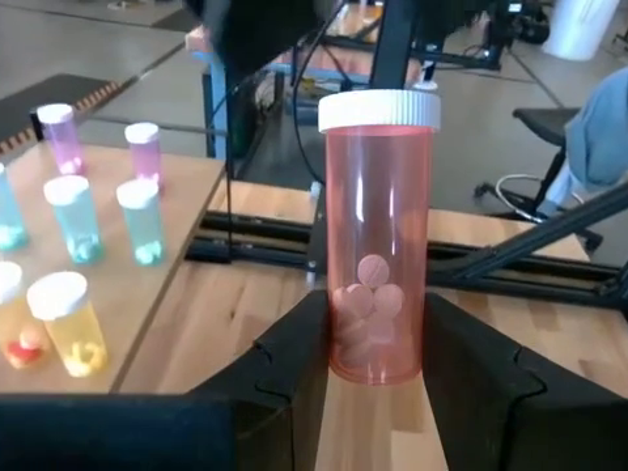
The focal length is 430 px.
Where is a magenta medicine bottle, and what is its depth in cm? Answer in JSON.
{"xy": [378, 123], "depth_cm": 8.9}
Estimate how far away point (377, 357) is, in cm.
9.6
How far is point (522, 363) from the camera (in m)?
0.07
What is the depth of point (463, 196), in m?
2.26
